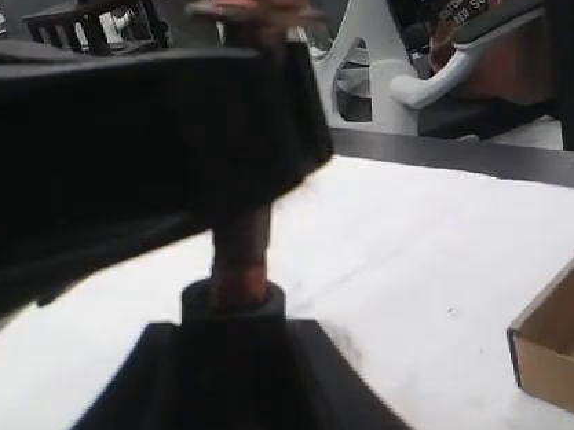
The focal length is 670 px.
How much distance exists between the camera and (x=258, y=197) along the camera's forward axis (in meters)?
0.099

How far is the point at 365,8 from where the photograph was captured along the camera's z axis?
4.856ft

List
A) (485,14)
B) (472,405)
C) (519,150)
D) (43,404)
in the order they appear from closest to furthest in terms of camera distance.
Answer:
1. (472,405)
2. (43,404)
3. (519,150)
4. (485,14)

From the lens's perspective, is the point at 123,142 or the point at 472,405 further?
the point at 472,405

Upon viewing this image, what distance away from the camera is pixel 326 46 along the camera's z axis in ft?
5.447

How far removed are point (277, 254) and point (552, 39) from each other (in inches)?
40.32

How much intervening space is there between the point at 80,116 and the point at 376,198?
0.548 metres

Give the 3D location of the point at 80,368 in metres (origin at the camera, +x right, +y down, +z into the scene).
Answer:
(-0.156, 0.117, 0.507)

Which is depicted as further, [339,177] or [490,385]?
[339,177]

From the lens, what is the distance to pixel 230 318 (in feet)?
0.344

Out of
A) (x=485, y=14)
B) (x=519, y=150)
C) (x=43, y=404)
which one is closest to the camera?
(x=43, y=404)

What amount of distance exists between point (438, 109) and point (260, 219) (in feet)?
5.122

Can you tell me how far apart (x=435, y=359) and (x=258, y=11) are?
363mm

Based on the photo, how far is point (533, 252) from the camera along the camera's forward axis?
0.500 m

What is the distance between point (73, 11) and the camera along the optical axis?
6.608ft

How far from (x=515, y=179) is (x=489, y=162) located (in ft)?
0.155

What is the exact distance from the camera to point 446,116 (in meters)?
1.590

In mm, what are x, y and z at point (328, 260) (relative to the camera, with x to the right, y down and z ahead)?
(33, 37, 557)

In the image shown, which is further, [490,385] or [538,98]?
[538,98]

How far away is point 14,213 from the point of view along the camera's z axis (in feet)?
0.342

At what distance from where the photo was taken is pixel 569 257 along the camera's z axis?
1.594ft

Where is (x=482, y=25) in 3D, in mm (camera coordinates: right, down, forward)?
(412, -404, 1462)

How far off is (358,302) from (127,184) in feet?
1.335
